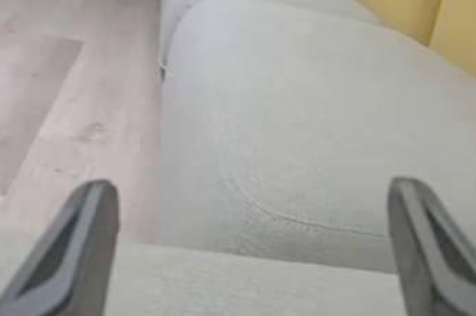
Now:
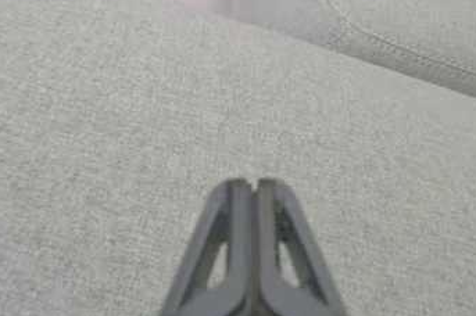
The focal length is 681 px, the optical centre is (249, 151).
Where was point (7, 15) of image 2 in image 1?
out of view
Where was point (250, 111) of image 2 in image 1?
out of view
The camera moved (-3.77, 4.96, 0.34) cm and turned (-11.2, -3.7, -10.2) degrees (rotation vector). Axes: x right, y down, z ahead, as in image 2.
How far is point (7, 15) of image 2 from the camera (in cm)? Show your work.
Same point in image 1: out of view, so can't triangulate
Estimated depth ~ 30.9 cm
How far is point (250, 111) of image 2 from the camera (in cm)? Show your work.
Same point in image 1: out of view, so can't triangulate
Estimated depth ~ 29.7 cm
